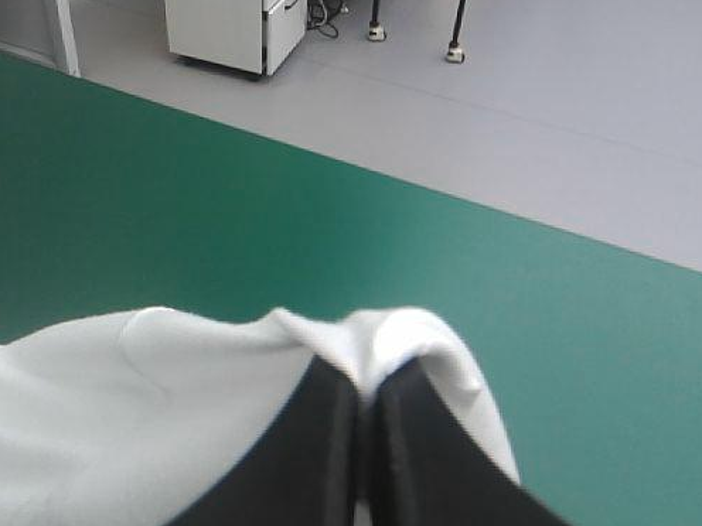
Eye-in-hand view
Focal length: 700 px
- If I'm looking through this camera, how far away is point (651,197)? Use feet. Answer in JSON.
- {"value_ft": 7.6}
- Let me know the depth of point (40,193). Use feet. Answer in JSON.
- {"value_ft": 2.7}
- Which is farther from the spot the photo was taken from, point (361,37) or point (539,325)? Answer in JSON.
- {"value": "point (361,37)"}
